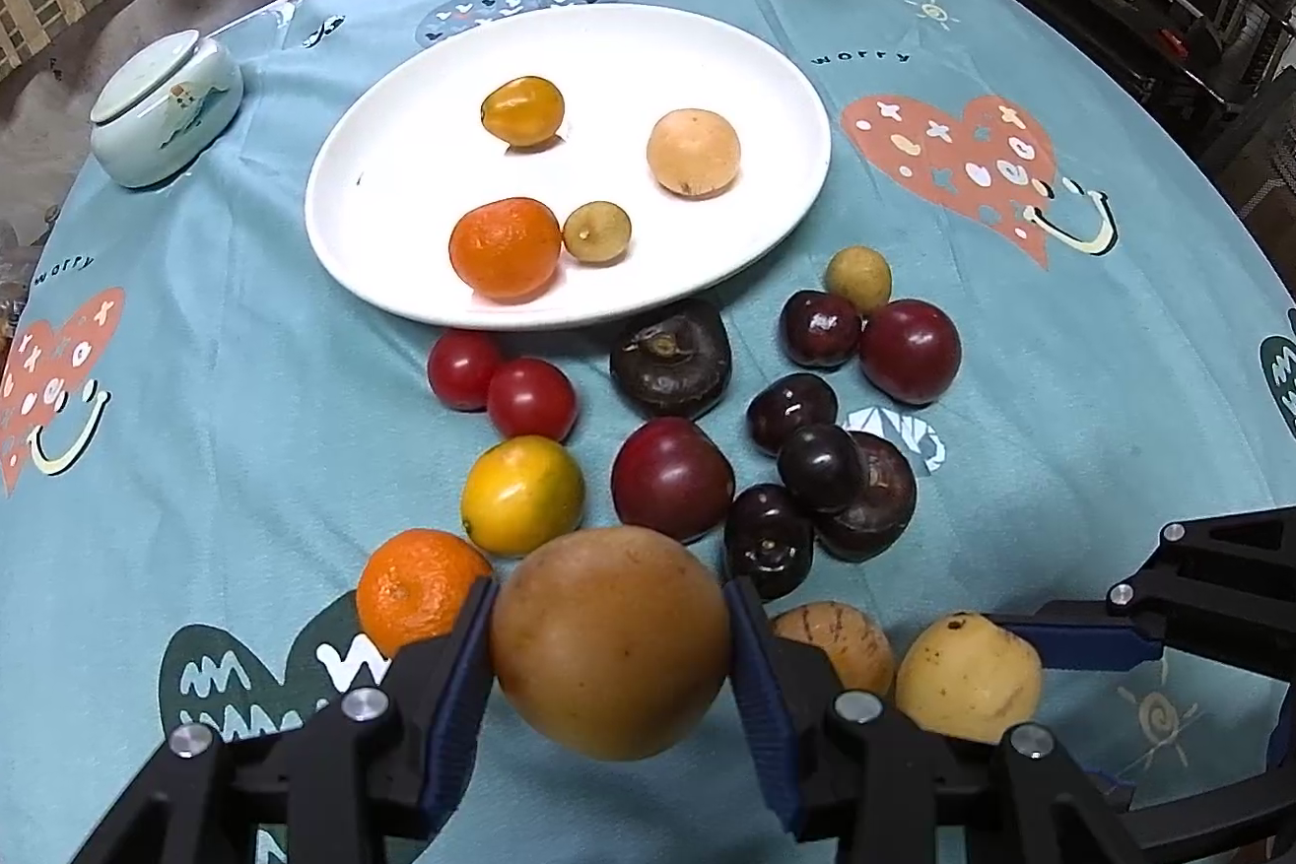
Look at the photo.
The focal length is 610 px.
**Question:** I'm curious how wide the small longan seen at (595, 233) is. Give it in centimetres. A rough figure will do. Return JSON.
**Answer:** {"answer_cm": 3}

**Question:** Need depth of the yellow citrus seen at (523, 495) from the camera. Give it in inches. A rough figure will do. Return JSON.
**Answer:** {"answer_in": 7}

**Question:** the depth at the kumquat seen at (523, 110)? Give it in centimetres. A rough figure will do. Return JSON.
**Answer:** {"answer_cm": 26}

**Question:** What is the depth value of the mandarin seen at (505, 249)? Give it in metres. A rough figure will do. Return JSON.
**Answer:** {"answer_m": 0.22}

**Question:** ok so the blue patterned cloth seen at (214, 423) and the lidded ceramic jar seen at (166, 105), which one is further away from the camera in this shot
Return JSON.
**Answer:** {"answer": "lidded ceramic jar"}

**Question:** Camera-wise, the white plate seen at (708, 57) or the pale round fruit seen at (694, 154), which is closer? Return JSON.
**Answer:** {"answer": "pale round fruit"}

